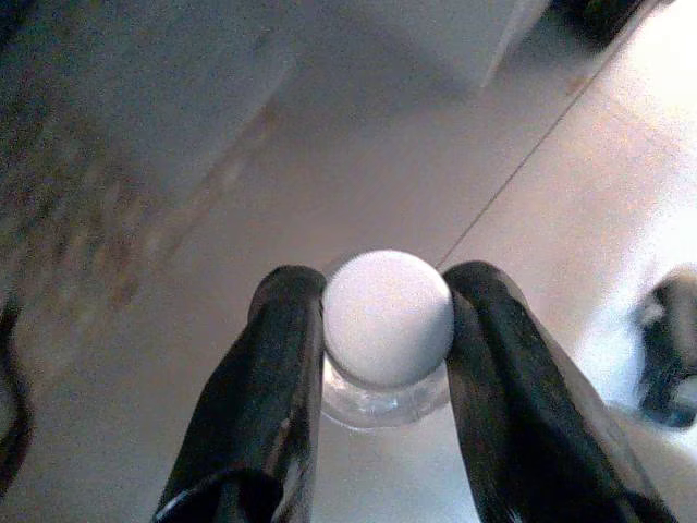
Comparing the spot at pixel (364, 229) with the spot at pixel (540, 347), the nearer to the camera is the spot at pixel (540, 347).
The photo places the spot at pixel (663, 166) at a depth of 589 millimetres.
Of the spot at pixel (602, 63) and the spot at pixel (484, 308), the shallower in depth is the spot at pixel (484, 308).
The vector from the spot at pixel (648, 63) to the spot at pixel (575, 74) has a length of 94 millimetres.
